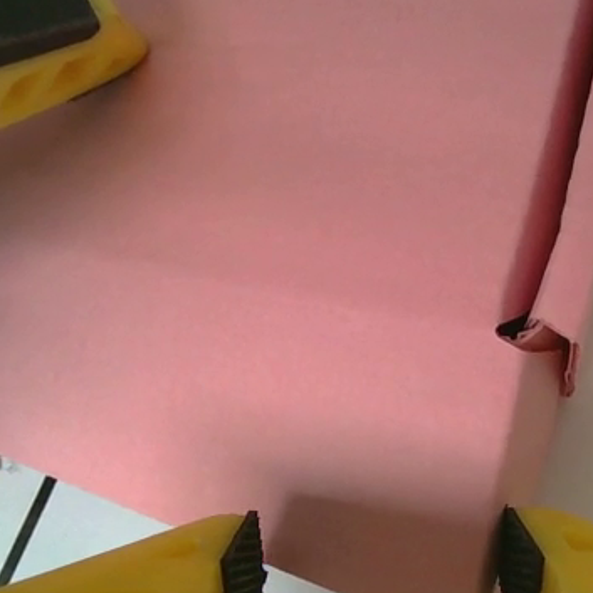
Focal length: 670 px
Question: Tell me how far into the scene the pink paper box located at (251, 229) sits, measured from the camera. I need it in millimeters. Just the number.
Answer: 110

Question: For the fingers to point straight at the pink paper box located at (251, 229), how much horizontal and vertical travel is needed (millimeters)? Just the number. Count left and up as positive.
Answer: (21, 34)

